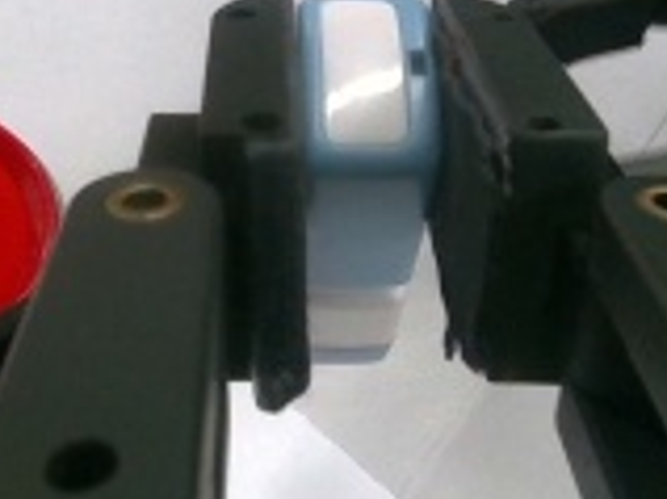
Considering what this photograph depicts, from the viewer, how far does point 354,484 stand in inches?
8.39

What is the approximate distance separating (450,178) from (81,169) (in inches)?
6.34

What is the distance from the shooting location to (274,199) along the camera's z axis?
0.085 m

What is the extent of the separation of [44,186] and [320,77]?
4.99 inches

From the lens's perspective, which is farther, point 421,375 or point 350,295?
point 421,375

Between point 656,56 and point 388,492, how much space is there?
250 mm

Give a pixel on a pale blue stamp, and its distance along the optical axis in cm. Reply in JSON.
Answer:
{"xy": [367, 144], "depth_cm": 10.0}

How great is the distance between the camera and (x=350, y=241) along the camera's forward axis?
0.357ft

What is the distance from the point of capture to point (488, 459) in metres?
0.232

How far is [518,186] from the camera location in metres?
0.084

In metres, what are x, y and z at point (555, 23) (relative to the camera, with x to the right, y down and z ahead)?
(0.057, -0.058, 0.231)

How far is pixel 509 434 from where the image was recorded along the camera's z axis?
23.9 cm

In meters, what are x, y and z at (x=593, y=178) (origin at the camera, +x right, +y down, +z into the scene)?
(0.024, -0.007, 0.085)

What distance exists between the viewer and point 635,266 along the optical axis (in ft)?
0.240

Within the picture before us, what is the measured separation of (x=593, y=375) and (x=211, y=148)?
0.135 feet

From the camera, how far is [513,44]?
0.100 m

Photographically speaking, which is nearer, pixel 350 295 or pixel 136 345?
pixel 136 345

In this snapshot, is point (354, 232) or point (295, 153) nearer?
point (295, 153)
